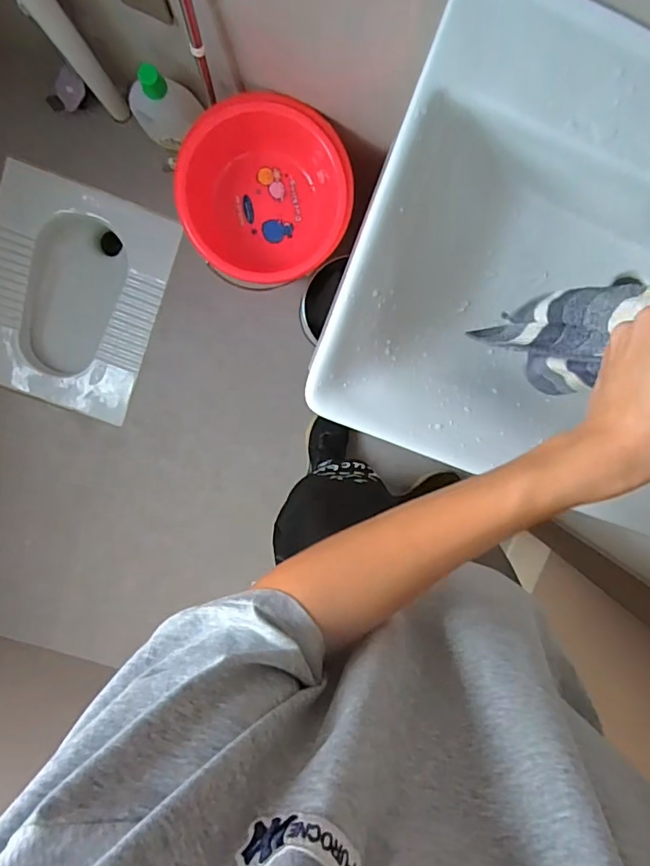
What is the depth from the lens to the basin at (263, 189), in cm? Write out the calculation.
Edges: (263, 93), (263, 287)
True size parallel to the image plane ≈ 39.8 cm
Apparent size = 287 - 93 = 194 px
Focal length ≈ 510 px
Depth = focal length · true size / apparent size = 510 · 39.8 / 194 = 104.6 cm
